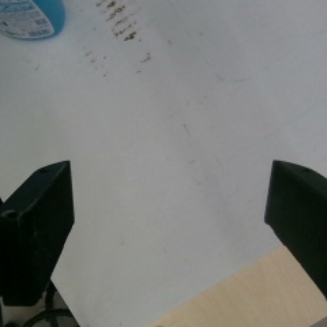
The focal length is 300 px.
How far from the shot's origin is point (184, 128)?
0.356 metres

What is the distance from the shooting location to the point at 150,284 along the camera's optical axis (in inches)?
14.02

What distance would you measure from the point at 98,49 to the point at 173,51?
8.9 cm

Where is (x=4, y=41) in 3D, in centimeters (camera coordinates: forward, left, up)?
(34.3, 19.1, 14.7)

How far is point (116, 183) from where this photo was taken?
13.87 inches

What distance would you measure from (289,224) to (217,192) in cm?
26.6

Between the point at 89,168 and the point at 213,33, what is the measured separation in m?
0.218

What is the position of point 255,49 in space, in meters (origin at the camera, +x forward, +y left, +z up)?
(0.359, -0.109, 0.135)

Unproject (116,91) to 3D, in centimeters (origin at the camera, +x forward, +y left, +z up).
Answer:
(35.1, 5.6, 8.5)

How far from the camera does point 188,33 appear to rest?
0.354 m

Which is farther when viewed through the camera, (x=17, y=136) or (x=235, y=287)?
(x=235, y=287)

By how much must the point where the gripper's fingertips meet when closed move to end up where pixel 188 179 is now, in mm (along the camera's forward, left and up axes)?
(244, -29, -12)

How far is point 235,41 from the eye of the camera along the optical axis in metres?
0.358

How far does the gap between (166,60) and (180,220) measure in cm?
19.1

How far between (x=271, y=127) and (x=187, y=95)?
0.107m

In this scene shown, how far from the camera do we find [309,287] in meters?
0.370

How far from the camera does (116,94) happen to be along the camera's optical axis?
35.1 cm

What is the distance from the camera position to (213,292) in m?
0.367

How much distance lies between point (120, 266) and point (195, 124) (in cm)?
19.2

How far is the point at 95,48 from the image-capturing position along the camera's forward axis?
1.144 ft

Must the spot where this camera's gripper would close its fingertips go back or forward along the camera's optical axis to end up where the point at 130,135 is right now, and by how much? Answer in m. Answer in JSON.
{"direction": "forward", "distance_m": 0.240}

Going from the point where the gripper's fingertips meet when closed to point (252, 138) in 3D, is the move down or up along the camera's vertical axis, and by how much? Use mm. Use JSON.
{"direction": "up", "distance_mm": 36}

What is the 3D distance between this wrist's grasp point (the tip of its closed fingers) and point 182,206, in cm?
24.9
